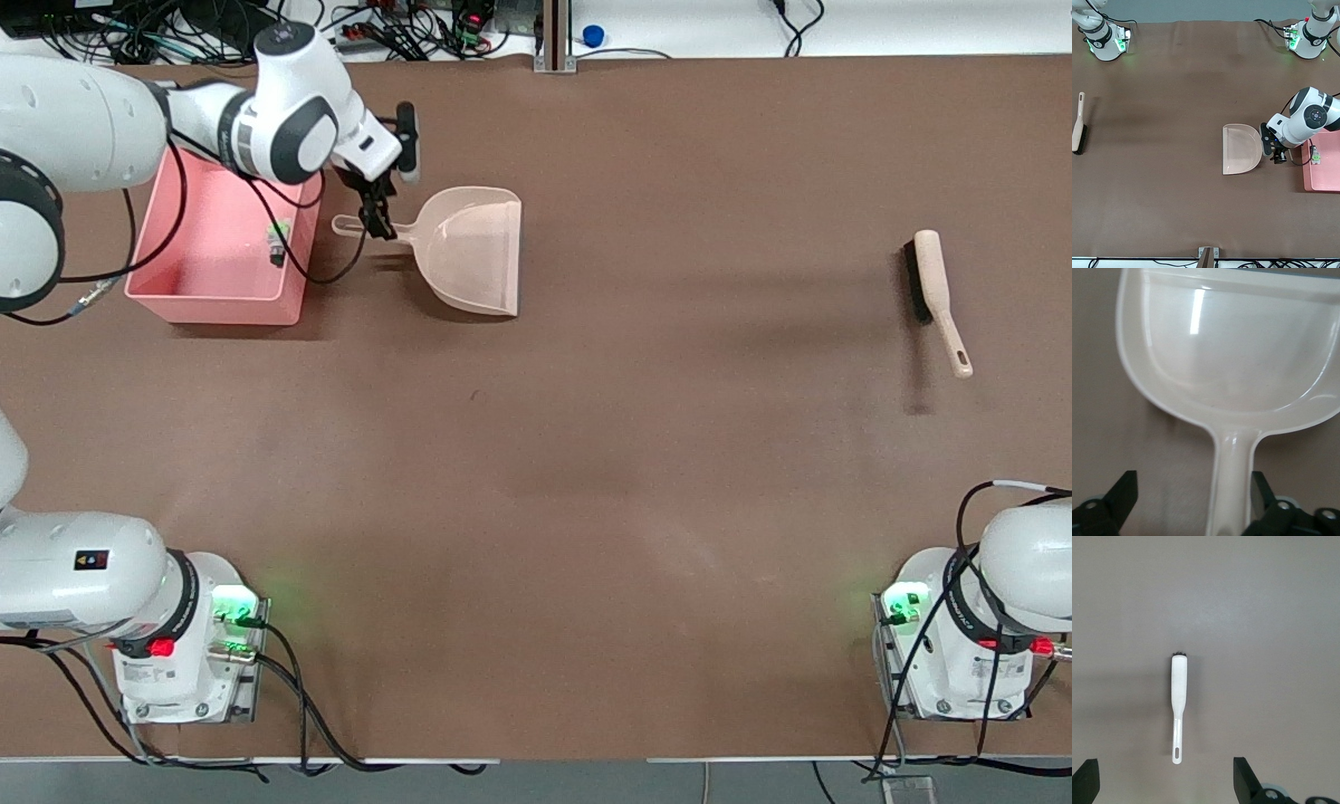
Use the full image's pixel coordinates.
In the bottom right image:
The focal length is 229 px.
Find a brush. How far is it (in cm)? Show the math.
Location: (1179, 695)
Endpoints: (1179, 654), (1179, 763)
Apparent size = 763 - 654 = 109 px
True size ~ 27.6 cm
Distance = focal length * true size / apparent size = 229 * 27.6 / 109 = 58.0 cm
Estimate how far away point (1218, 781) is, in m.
0.68
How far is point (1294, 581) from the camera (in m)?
0.58
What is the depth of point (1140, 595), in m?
0.58
